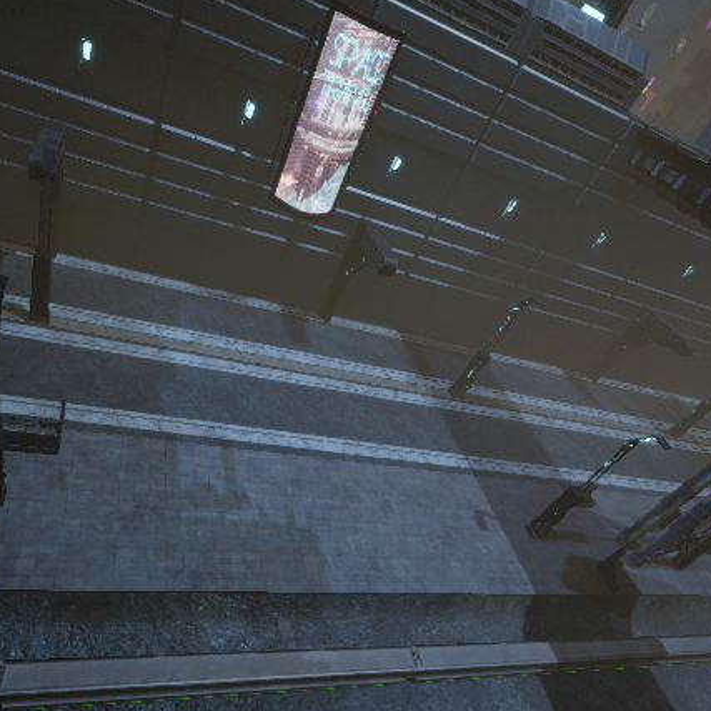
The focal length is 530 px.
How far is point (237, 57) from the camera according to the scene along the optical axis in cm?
1890

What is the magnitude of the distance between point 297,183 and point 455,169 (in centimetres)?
672

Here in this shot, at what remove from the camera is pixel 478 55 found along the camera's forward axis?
2115 cm

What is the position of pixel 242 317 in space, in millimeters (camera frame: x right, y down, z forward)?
(-4974, -1532, 22951)

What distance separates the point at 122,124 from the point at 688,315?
31269 millimetres

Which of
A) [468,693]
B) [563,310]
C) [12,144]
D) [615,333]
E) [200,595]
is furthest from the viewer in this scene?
[615,333]

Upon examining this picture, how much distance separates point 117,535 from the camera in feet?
40.7

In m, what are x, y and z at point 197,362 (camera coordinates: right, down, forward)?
(-5.88, 0.32, 19.22)

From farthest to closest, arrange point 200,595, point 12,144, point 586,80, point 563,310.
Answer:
point 563,310 > point 586,80 > point 12,144 > point 200,595

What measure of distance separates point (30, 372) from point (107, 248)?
7.76m

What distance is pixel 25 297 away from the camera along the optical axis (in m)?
18.1

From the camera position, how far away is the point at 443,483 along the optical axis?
1966cm

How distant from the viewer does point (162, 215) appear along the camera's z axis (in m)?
21.2

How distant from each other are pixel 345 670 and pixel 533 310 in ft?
72.1

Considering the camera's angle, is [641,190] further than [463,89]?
Yes

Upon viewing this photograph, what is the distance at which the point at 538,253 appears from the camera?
2760 cm

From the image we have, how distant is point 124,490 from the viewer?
1355 cm

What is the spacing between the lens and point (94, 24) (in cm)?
1739

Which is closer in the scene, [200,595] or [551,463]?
[200,595]

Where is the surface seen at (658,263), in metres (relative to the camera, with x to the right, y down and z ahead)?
(15.54, -4.47, 30.20)

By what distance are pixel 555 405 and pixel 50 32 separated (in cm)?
2636

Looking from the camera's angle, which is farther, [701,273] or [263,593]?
[701,273]

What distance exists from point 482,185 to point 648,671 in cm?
1968
